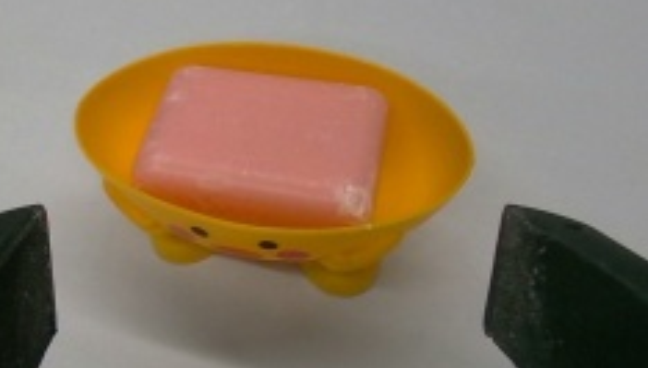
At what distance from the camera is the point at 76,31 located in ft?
0.986

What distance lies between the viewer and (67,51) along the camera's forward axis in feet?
0.959

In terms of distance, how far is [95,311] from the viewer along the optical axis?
21.1 cm

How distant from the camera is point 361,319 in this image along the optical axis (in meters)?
0.214

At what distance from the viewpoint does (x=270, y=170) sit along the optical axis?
7.14 inches

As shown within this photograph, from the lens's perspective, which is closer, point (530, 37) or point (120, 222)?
point (120, 222)

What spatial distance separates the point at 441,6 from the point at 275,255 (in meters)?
0.183

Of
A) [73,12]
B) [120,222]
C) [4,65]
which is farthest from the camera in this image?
[73,12]

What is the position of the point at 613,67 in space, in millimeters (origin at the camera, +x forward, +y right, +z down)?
(289, 123, -50)

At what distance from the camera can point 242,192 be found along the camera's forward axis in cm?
18.0

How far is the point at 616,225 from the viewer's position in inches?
9.52

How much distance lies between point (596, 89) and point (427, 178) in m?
0.120

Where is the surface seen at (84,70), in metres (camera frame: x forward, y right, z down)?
(0.285, -0.118, -0.056)

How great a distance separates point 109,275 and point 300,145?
0.094 metres

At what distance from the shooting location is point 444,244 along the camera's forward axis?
0.768 feet

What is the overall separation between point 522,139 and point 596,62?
0.190ft

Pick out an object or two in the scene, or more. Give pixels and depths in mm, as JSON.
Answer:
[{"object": "dish", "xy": [430, 148], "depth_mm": 203}]

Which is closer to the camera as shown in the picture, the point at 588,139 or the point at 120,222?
the point at 120,222
